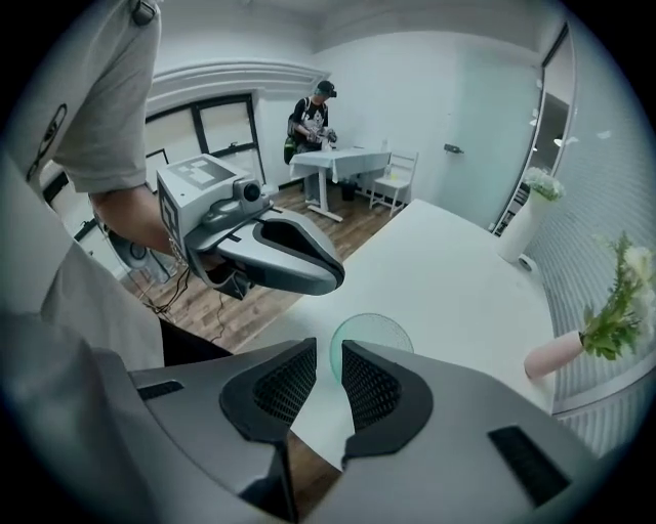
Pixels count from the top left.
measured depth of the point at column 402, row 135 (m): 1.52
measured depth of the point at column 222, row 328 (m): 0.97
measured depth of the point at column 354, row 214 (m): 2.01
measured depth of the point at column 433, row 174 (m): 1.56
measured depth of the point at column 312, row 121 (m): 1.40
